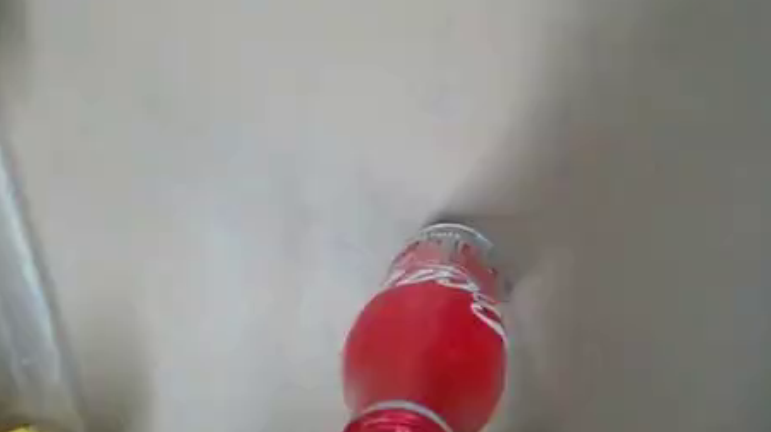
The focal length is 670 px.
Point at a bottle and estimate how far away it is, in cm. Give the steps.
Position in the image: (423, 357)
Endpoints: (344, 380), (496, 403)
Size in pixels = √((496 - 344)² + (403 - 380)²) = 154 px
Actual size ≈ 4.2 cm
Depth = focal length · actual size / size in pixels = 670 · 4.2 / 154 = 18.3 cm
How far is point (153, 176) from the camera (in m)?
0.338
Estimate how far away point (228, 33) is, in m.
0.317
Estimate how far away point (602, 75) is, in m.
0.300
